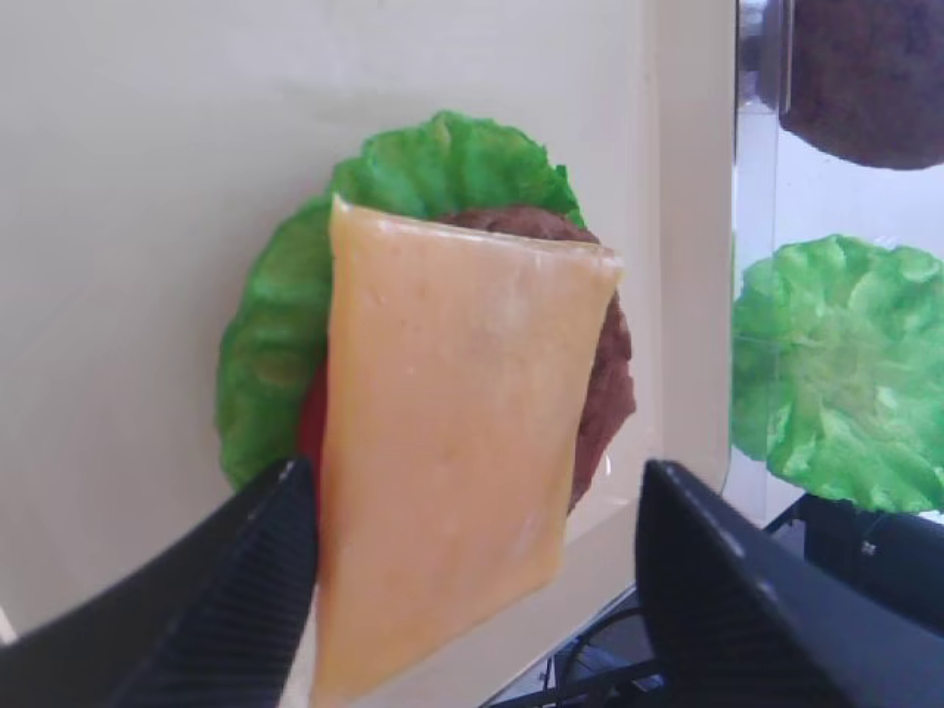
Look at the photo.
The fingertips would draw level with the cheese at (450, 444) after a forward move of 12 mm.
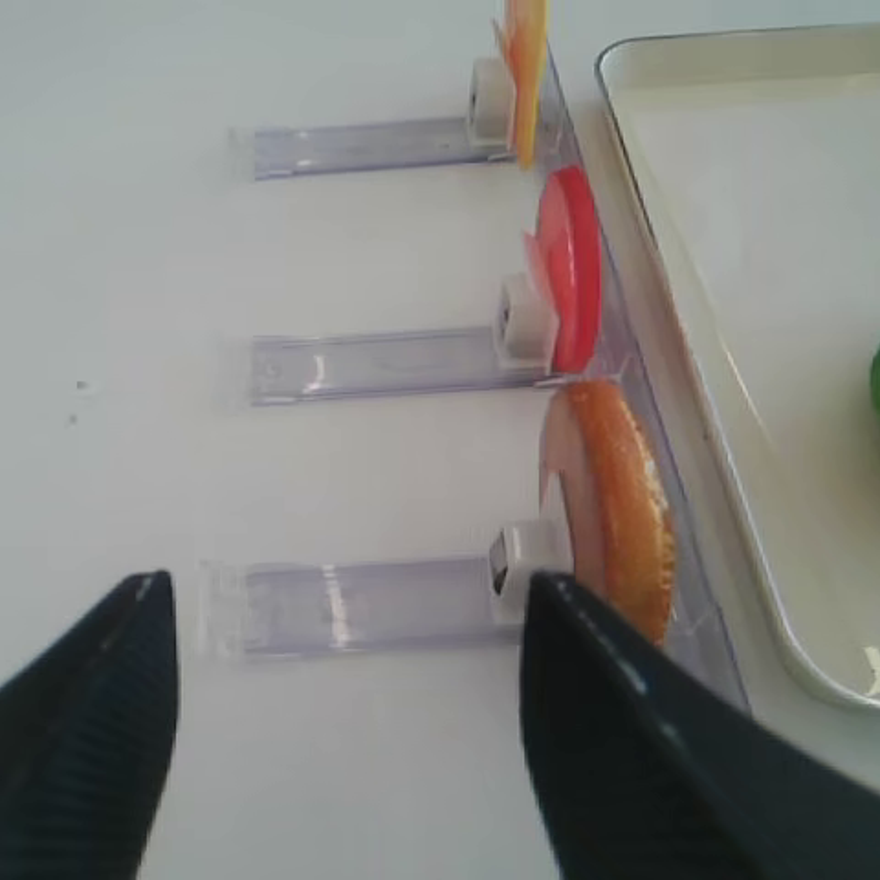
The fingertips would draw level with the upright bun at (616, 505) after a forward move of 113 mm.
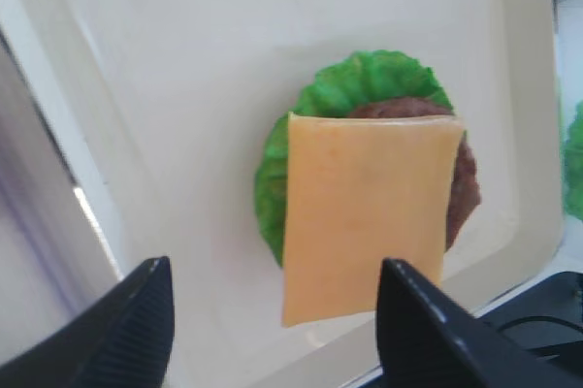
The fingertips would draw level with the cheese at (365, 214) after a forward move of 72 mm.
